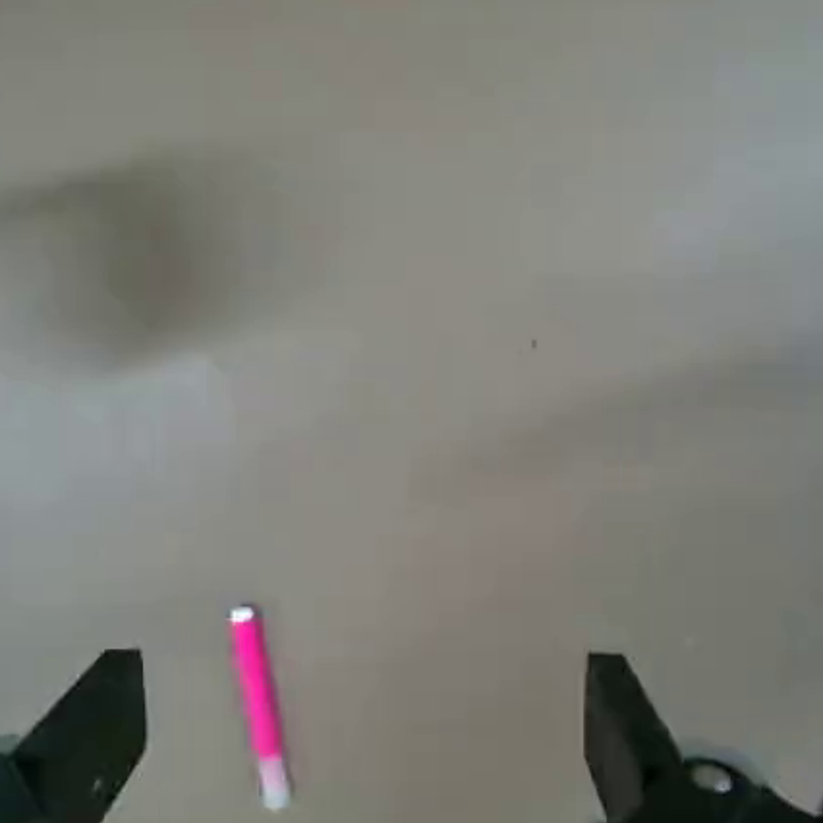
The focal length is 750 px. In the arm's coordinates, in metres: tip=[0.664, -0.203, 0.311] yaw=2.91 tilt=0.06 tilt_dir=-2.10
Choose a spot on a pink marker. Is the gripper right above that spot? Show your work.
Pink marker: pixel (254, 704)
Where the gripper would land: (396, 465)
Offset right in the image: about -0.091 m
Offset up in the image: about -0.153 m
Image right, in the arm's axes = (cos(yaw), sin(yaw)) = (cos(2.91), sin(2.91)) = (-0.973, 0.230)
Image up, in the arm's axes = (-sin(yaw), cos(yaw)) = (-0.230, -0.973)
Move = offset right * image right + offset up * image up = -0.091 * (-0.973, 0.230) + (-0.153) * (-0.230, -0.973) = (0.124, 0.128) m
New position = tip + move = (0.664, -0.203) + (0.124, 0.128) = (0.788, -0.075) m
Distance to move = sqrt(0.124^2 + 0.128^2) = 0.178 m
Lined up (within 0.02 m)? 0.178 >= 0.02, so no
